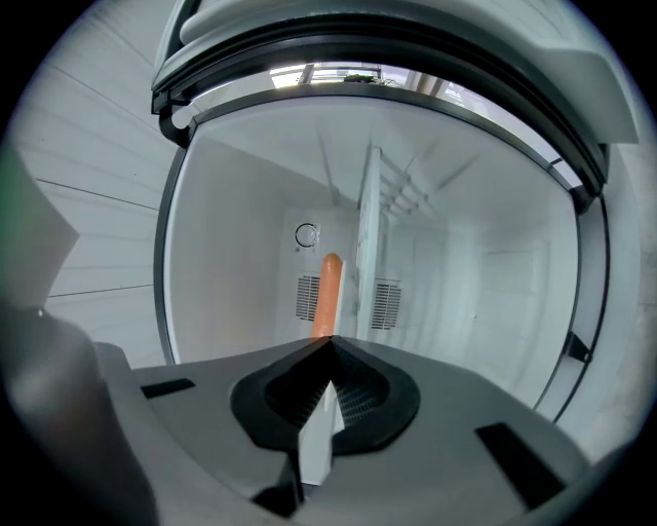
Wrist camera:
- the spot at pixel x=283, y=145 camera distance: 12 cm
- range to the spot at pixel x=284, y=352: 8 cm
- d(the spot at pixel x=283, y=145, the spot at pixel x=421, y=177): 14 cm
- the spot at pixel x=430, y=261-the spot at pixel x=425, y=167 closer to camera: the spot at pixel x=425, y=167
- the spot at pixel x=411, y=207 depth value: 22 cm
